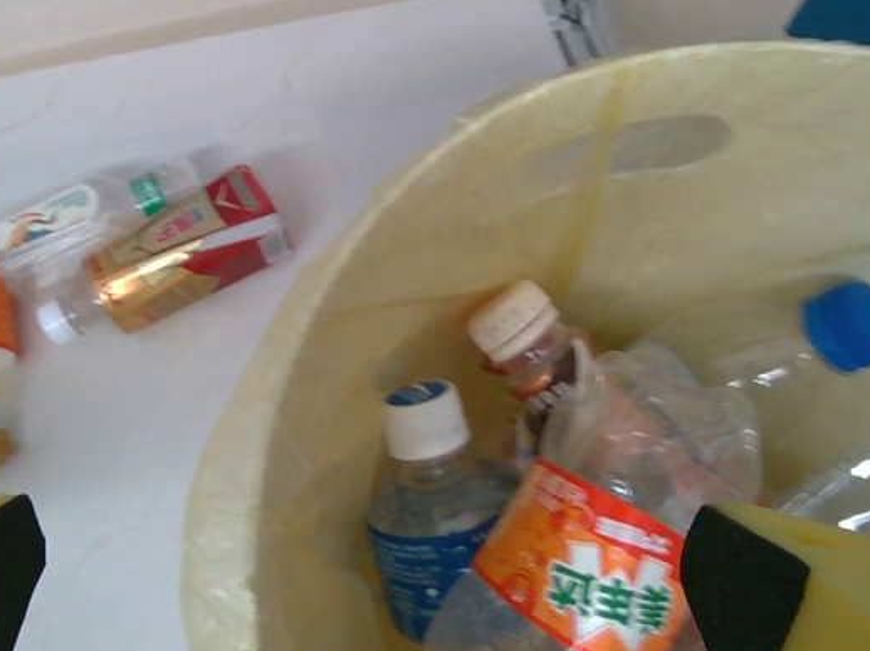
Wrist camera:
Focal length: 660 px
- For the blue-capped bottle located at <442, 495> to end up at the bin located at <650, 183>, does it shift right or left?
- Right
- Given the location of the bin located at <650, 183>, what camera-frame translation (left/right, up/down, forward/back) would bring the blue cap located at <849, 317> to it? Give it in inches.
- 2.8 inches left / 1.8 inches up / 0.0 inches back
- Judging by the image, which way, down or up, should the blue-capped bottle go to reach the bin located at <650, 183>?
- Up
